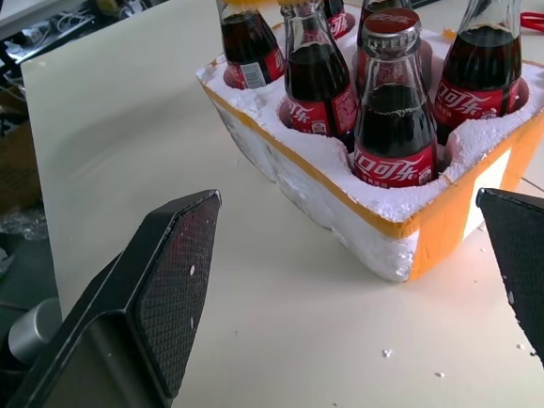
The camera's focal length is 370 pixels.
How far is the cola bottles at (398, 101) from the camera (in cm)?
19.6
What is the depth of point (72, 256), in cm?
36.7
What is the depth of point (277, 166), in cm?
30.7
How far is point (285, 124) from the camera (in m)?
0.286
